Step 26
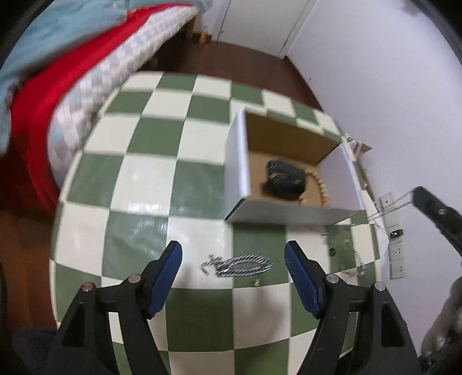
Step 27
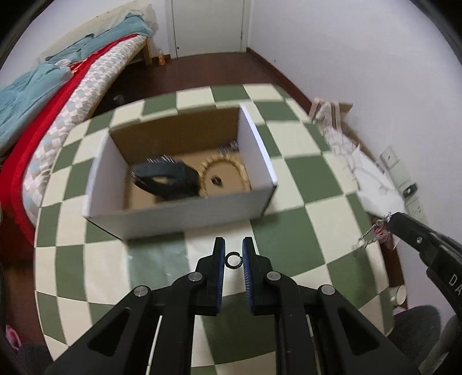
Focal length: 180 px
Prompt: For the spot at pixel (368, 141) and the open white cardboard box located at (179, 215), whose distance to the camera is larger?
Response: The spot at pixel (368, 141)

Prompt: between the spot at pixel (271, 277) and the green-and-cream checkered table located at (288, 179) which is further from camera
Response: The green-and-cream checkered table located at (288, 179)

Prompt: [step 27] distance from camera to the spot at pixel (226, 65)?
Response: 1.428 meters

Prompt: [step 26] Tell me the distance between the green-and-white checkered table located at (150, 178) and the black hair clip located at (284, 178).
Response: 0.167 meters

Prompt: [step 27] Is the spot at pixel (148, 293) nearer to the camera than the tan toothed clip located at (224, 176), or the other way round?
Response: The spot at pixel (148, 293)

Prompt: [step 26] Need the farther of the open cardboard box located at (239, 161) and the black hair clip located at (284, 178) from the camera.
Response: The black hair clip

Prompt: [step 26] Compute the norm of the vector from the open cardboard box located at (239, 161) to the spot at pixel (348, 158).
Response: 0.188 meters

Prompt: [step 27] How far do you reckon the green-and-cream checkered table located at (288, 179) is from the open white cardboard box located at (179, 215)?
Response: 0.155 meters

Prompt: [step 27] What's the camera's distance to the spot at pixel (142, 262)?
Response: 0.173 meters

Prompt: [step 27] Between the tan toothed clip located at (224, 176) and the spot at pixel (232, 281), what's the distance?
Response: 0.130 meters

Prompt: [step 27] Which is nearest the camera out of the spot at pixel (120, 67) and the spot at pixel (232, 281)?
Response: The spot at pixel (232, 281)

